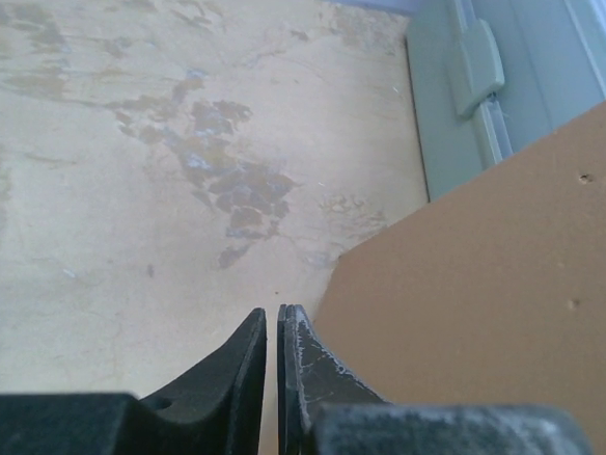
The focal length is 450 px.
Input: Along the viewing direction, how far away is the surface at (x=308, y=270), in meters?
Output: 0.384
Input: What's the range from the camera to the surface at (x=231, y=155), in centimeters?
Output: 40.4
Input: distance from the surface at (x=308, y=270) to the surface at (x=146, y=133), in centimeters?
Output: 17.9
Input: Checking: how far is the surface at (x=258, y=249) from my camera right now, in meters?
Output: 0.372
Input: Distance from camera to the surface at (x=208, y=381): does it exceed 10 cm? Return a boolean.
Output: false
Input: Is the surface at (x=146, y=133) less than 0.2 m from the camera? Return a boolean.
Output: false
